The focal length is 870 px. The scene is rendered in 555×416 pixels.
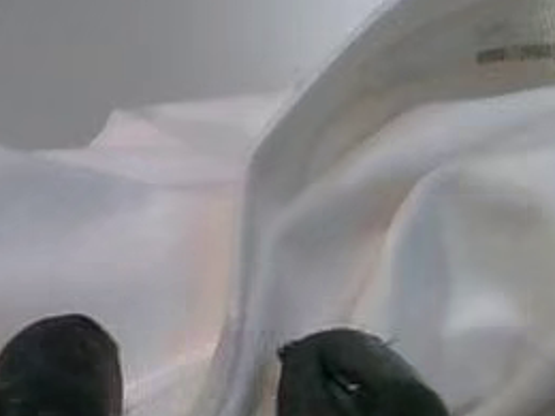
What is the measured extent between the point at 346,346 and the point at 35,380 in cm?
3.1

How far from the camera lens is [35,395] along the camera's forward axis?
77mm

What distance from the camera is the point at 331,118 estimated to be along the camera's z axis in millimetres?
130

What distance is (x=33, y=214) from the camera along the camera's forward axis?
0.129 meters

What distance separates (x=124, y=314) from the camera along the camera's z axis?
113 millimetres

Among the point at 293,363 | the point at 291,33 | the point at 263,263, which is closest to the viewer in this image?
the point at 293,363

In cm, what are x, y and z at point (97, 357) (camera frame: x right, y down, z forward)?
(-1.8, 1.5, 8.5)

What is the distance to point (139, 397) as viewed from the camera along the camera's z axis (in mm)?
101

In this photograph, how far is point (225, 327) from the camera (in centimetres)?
10.8

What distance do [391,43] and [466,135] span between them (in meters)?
0.017

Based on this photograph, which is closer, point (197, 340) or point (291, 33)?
point (197, 340)

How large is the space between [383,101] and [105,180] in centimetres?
4.3

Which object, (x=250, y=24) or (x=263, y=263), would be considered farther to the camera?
(x=250, y=24)

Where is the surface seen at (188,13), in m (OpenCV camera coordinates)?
(-0.034, -0.073, 0.339)

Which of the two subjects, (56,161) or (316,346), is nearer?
(316,346)

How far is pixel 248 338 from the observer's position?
0.105 metres

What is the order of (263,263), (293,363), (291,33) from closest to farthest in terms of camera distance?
1. (293,363)
2. (263,263)
3. (291,33)

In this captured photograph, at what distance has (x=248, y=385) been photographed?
100mm

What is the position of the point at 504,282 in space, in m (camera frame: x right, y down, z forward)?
(0.026, 0.009, 0.107)

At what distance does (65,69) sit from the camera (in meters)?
0.369

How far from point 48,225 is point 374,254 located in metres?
0.047

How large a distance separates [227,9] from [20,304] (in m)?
0.228

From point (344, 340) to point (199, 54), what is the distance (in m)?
0.248
